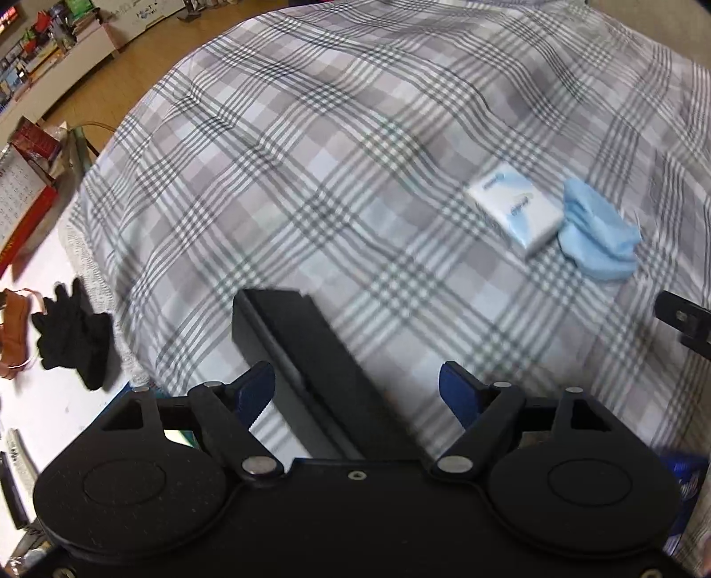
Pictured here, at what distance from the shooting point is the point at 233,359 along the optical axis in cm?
24.4

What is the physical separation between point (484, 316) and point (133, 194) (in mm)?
372

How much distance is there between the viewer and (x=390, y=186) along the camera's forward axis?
0.28 meters

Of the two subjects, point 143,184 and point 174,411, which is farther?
point 143,184

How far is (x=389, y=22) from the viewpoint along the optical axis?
0.36m

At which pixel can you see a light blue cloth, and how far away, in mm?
[596, 235], 207 mm

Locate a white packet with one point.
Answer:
[515, 216]

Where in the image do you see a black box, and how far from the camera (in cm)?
[307,355], 19.1 cm

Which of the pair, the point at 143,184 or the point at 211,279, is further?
the point at 143,184

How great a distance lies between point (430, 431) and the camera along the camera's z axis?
0.21 metres

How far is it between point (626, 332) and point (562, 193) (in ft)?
0.47

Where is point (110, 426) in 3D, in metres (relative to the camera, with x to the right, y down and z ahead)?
(-0.066, 0.036, 0.064)

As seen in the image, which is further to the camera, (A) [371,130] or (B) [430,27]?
(B) [430,27]

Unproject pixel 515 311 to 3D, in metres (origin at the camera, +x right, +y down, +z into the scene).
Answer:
(0.118, 0.015, 0.232)

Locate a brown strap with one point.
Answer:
[13, 329]

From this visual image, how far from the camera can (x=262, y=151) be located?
30.0 cm

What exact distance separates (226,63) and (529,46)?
39.8 centimetres

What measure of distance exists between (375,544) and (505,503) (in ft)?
0.08

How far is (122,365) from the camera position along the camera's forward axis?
33.4cm

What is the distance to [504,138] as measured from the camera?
28.7 cm

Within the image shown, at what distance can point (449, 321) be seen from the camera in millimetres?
237

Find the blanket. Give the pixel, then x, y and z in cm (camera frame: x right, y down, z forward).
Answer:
(355, 155), at (-0.3, -12.1, 27.8)
